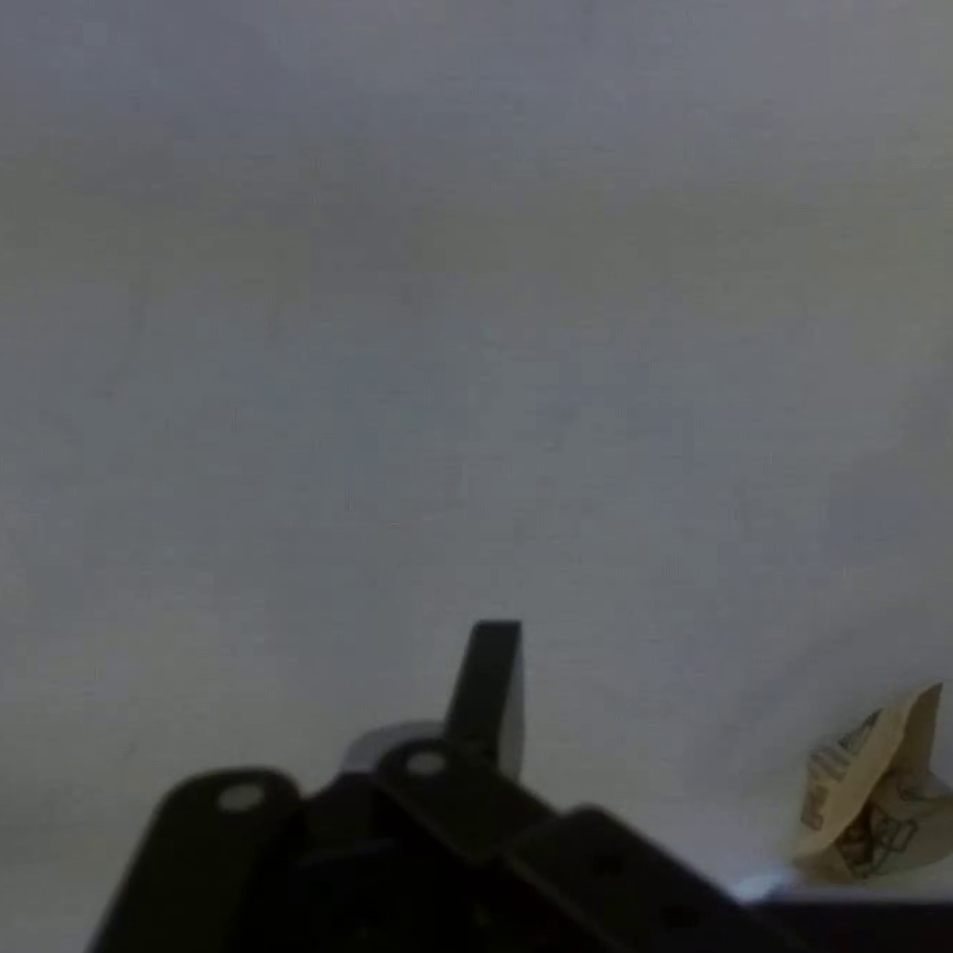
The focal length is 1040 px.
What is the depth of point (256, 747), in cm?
20.4
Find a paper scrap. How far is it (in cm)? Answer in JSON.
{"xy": [892, 813], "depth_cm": 21.2}
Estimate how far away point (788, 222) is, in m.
0.192
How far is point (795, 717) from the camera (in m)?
0.226
